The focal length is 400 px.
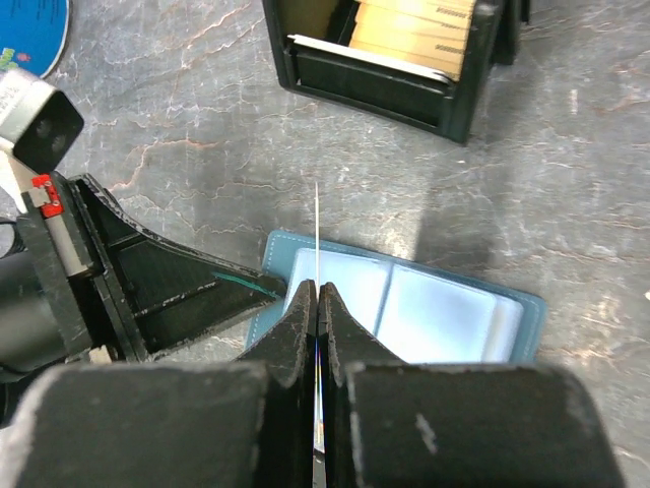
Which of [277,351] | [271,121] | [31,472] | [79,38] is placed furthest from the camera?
[79,38]

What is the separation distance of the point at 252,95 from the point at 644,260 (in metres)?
0.26

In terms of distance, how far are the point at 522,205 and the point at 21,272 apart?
249 mm

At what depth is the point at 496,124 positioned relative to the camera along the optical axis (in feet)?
0.72

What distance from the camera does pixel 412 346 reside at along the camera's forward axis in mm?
230

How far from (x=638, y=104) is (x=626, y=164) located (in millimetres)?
29

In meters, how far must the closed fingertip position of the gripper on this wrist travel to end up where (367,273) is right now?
0.10

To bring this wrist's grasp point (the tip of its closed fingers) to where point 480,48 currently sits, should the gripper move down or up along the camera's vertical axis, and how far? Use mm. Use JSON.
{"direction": "up", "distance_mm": 97}

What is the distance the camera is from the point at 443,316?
22.3 cm

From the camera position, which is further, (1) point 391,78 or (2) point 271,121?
(2) point 271,121

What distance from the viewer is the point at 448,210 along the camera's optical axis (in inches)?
8.98

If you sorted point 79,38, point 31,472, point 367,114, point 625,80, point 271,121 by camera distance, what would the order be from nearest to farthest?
point 31,472
point 625,80
point 367,114
point 271,121
point 79,38

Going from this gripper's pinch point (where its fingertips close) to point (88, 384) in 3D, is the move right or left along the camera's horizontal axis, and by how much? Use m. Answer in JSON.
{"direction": "left", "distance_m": 0.018}

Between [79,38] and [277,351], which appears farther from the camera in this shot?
[79,38]

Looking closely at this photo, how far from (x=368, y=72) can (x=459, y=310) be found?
135mm

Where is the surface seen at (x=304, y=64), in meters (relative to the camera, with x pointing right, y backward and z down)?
(-0.011, -0.222, -0.101)

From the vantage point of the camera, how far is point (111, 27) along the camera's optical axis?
1.202 feet

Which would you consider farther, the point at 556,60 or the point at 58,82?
the point at 58,82

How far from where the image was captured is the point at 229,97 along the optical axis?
11.87 inches

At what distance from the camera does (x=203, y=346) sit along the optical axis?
30.5 cm

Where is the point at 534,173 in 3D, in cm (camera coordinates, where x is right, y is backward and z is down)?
(11.2, -20.9, -3.8)

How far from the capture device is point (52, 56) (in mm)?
395

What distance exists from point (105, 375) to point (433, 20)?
0.25 metres

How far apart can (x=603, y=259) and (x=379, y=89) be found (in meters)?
0.14

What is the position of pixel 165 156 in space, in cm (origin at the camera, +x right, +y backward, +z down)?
(-13.1, -32.9, -7.4)

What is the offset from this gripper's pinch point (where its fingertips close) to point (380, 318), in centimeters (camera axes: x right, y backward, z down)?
(3.7, -9.1, 2.7)

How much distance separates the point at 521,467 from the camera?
2.9 centimetres
